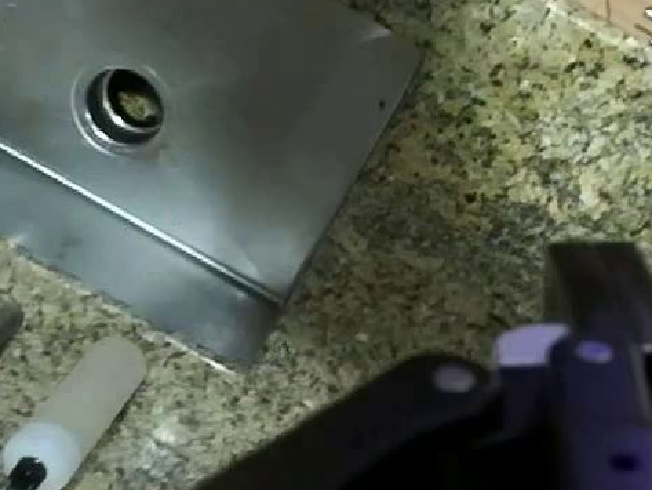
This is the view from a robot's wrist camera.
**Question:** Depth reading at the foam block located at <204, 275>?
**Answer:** foam block not found

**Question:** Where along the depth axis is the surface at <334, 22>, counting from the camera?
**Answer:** 92.3 centimeters

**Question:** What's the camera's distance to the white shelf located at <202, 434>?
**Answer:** not in the image

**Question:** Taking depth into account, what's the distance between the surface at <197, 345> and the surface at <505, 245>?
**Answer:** 33.5 centimeters

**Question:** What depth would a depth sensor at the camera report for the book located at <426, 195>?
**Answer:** no book visible

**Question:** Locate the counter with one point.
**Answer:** <579, 147>

